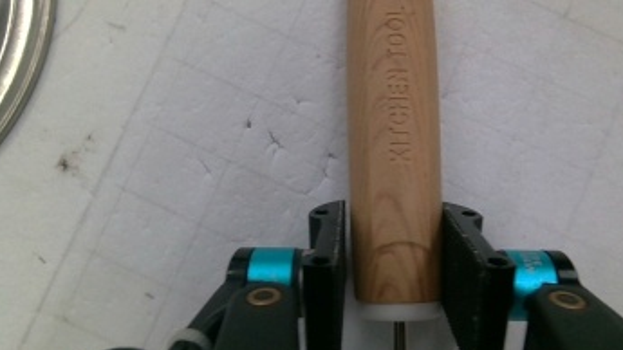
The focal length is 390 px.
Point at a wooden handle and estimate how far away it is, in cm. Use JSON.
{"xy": [394, 175], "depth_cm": 8.5}
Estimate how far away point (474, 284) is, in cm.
7.2
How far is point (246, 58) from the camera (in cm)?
11.1
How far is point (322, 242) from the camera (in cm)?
7.7
